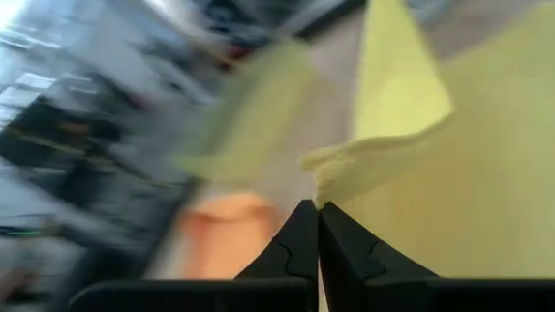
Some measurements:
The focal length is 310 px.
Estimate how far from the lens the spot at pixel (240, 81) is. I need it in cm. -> About 66.6 cm
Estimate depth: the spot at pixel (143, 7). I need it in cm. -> About 356.3 cm
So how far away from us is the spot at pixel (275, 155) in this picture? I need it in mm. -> About 460 mm
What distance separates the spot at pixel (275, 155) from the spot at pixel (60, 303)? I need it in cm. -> About 262.9 cm
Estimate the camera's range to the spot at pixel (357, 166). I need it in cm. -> About 13.0 cm
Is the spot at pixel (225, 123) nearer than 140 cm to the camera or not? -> Yes
